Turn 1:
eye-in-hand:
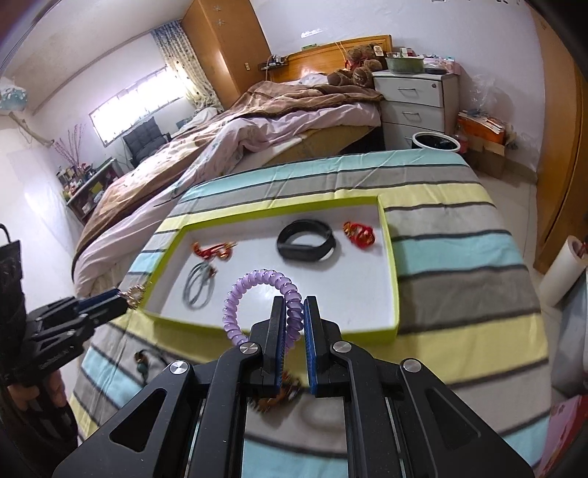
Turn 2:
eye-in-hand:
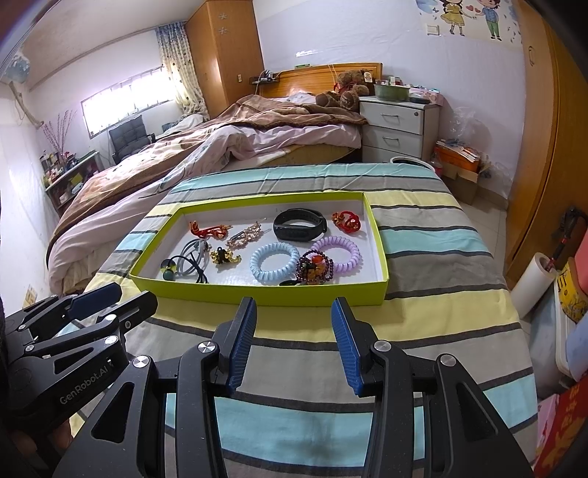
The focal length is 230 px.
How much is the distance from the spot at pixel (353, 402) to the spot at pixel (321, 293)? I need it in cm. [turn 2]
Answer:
9.3 centimetres
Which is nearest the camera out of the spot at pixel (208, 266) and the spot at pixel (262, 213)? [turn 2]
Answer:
The spot at pixel (208, 266)
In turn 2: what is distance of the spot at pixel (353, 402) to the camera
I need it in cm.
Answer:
13.1 centimetres
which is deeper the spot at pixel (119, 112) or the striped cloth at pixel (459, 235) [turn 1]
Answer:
The spot at pixel (119, 112)
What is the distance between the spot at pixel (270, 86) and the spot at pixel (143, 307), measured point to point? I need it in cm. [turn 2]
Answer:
252.9 centimetres
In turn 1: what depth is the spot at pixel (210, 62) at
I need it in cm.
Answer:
181.9 centimetres
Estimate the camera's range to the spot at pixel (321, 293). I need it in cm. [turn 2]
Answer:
18.3 centimetres
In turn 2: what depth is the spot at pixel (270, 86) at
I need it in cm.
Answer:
195.8 centimetres
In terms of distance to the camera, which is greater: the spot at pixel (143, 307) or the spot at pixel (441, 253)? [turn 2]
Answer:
The spot at pixel (441, 253)
